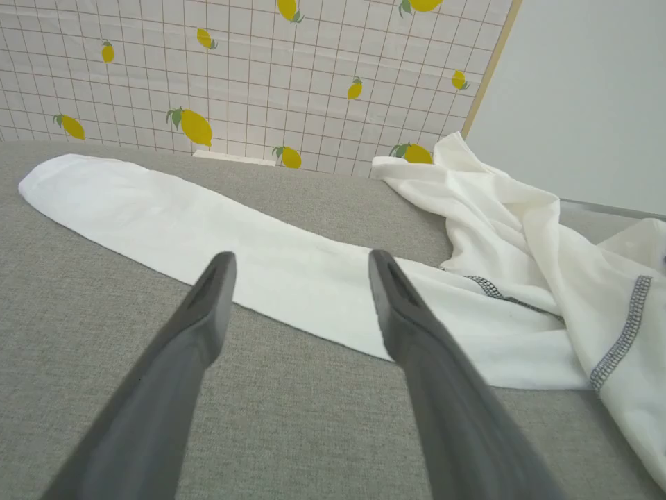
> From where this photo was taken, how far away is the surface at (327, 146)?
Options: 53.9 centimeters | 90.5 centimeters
90.5 centimeters
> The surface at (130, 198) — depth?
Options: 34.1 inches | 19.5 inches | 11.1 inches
11.1 inches
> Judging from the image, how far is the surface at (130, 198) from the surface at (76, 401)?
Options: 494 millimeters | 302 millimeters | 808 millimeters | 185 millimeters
185 millimeters
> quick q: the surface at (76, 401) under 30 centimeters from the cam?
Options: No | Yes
Yes
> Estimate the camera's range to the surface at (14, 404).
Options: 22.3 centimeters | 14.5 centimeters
14.5 centimeters
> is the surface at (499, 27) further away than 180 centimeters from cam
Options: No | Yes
No
